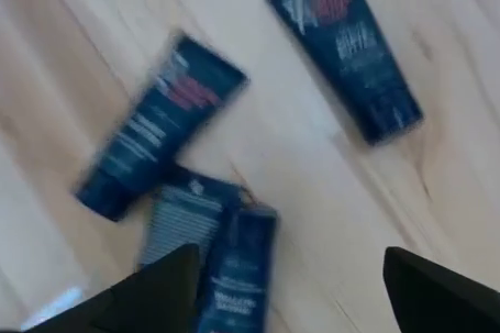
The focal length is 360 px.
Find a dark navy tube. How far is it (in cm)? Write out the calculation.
Location: (332, 25)
Opposite edges: (324, 74), (382, 34)
Apparent size = sqrt((382 - 324)**2 + (74 - 34)**2) = 70 px
Physical size ~ 3.3 cm
Depth = focal length * physical size / apparent size = 360 * 3.3 / 70 = 17.0 cm
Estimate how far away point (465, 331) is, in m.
0.071
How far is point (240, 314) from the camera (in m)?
0.179
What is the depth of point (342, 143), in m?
0.191
